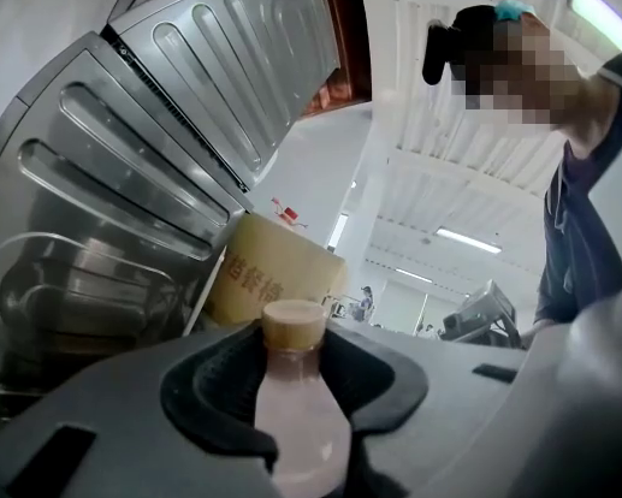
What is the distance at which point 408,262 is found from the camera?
5.009 metres

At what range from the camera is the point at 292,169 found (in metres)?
1.486

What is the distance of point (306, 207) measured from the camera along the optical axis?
134.8 cm

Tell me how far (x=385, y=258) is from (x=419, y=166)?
144.09 inches

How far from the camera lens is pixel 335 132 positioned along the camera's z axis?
1.521 meters

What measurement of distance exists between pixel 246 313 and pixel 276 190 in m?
1.122

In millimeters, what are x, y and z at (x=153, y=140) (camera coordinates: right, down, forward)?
(-250, -172, 197)

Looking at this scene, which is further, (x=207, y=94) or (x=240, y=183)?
(x=240, y=183)

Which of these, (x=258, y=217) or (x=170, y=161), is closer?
(x=170, y=161)

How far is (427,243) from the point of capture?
359.7 centimetres

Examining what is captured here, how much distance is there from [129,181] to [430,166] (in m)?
2.556

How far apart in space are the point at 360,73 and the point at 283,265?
173.2 centimetres

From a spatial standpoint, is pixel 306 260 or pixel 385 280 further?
pixel 385 280

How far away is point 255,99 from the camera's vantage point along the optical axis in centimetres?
34.3

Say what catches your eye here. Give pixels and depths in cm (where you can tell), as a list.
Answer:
- ribbed steel panel (149, 170): 21.4 cm
- bottle (300, 411)

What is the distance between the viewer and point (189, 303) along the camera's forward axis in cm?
40.2

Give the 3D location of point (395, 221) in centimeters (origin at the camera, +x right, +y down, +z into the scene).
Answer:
(179.9, -55.5, 368.5)

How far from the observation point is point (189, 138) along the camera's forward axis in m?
0.253
